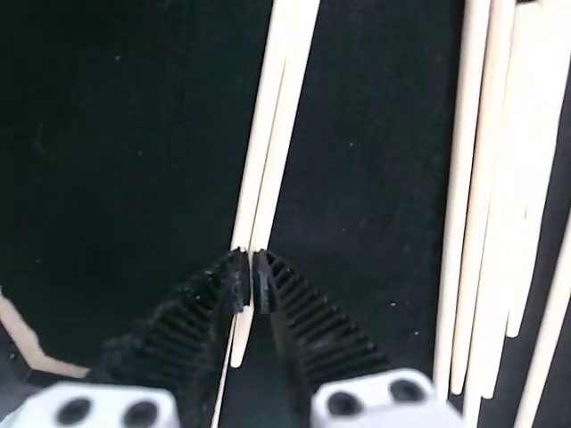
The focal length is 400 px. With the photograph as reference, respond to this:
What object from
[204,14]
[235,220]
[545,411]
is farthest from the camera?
[545,411]

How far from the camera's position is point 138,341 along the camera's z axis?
0.09 meters

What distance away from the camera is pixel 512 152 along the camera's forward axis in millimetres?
121

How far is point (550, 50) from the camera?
109mm

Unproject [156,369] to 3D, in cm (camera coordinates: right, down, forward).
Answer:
(-2.6, 3.4, 8.5)

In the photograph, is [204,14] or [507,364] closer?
[204,14]

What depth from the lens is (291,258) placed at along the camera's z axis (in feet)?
0.44

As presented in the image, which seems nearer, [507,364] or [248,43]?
[248,43]

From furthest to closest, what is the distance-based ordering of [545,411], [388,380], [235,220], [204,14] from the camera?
1. [545,411]
2. [235,220]
3. [204,14]
4. [388,380]

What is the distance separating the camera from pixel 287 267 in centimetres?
11.7

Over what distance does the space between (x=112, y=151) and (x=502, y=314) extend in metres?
0.14

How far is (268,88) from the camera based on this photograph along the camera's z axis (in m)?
0.11

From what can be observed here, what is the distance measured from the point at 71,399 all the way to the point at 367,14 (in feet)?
0.36

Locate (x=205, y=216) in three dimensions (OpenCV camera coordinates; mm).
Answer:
(-24, 3, 129)

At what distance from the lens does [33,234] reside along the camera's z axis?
0.431 ft

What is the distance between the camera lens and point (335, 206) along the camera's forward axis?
128 mm

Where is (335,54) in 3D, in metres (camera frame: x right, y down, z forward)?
(0.015, -0.041, 0.109)

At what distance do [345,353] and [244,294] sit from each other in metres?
0.04

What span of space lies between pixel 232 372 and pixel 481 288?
9.6 centimetres

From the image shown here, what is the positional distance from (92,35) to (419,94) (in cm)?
9.1

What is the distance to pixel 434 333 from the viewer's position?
14.8 centimetres

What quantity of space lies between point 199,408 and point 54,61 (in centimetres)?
9.7

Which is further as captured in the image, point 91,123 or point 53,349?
point 53,349
